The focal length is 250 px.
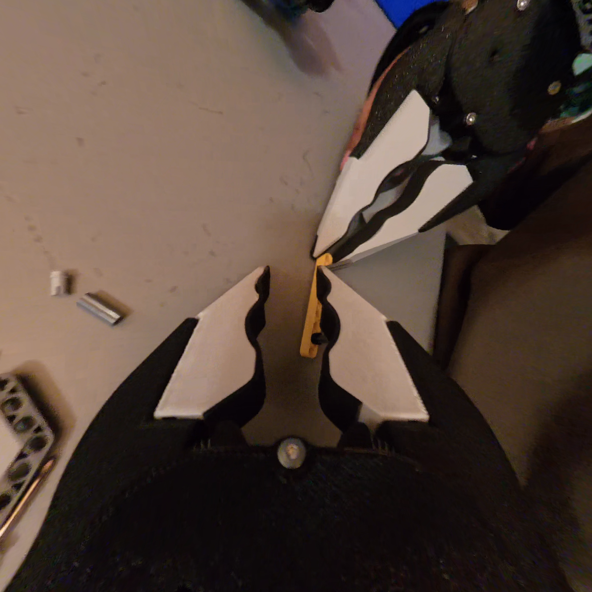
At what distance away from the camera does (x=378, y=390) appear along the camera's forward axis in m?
0.069

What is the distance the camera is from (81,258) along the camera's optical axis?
0.366 feet

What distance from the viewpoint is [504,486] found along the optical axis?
0.051 metres

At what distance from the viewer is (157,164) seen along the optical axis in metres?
0.138

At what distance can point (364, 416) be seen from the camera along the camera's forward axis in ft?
0.213

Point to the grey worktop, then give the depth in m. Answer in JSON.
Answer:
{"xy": [160, 160], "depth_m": 0.139}

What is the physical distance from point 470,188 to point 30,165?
22.8cm

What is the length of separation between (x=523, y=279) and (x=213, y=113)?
0.260 metres

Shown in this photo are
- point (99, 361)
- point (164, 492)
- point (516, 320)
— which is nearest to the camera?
point (164, 492)

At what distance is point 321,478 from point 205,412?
1.27 inches

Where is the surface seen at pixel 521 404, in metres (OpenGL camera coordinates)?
(0.149, -0.072, -0.164)

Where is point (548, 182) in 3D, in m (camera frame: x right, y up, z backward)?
(0.276, 0.124, -0.272)

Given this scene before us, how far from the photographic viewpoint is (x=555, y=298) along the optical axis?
0.175m

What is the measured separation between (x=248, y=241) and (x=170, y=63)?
12.3 cm

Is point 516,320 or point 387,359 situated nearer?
point 387,359

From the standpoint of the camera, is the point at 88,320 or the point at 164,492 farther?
the point at 88,320

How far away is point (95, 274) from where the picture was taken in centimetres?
11.2

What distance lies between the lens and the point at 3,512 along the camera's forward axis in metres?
0.077
